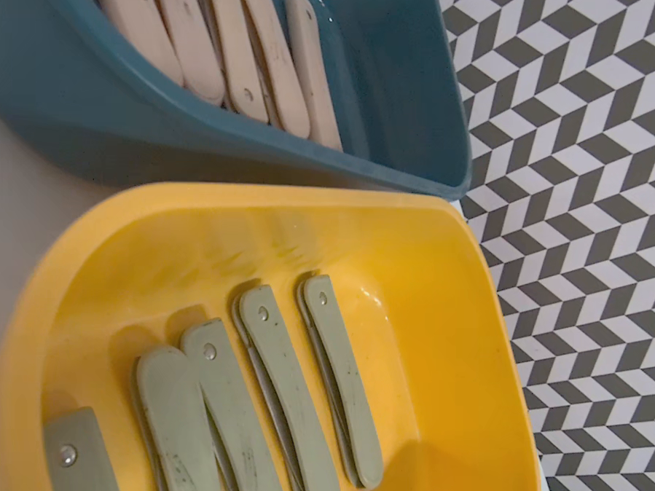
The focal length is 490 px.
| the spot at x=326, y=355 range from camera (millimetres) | 245 |
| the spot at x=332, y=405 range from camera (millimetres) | 244 |
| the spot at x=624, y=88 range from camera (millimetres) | 486 |
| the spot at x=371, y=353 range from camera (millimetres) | 291 |
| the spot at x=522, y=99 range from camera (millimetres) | 526 |
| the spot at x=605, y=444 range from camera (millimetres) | 528 |
